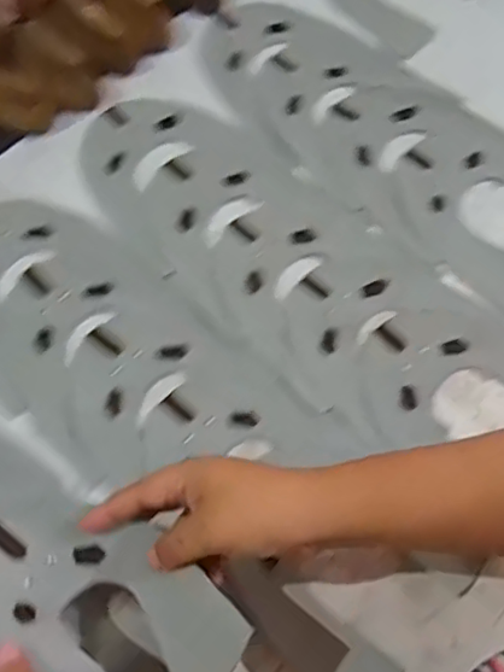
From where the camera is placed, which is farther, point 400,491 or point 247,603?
point 247,603

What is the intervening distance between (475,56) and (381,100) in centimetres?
10.1

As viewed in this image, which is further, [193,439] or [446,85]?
[446,85]

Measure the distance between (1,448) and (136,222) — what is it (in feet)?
0.671

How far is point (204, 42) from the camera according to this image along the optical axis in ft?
2.174

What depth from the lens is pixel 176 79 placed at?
647 mm

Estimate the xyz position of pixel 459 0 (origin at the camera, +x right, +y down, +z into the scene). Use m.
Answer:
(0.200, -0.321, 0.665)

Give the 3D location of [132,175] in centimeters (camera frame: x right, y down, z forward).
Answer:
(-10.0, -13.5, 60.9)

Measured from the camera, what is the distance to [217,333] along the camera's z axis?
1.773ft

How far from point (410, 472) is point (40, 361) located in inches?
12.00

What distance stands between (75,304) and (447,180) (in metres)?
0.324

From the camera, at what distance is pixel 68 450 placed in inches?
20.17

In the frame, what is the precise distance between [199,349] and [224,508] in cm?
18.4

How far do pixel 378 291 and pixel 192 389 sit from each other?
164 millimetres

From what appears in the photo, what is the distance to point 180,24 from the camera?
671 millimetres

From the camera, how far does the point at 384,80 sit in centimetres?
63.3

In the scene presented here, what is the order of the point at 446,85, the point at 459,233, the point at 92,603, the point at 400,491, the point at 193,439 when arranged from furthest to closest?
the point at 446,85, the point at 459,233, the point at 193,439, the point at 92,603, the point at 400,491

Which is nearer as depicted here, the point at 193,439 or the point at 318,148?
the point at 193,439

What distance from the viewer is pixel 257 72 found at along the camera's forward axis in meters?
0.643

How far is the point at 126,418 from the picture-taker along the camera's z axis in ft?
1.711

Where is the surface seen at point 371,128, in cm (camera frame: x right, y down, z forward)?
(10.6, -18.3, 61.8)

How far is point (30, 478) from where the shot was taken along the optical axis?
1.627ft

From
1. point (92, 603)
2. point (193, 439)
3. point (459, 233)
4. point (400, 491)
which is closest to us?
point (400, 491)
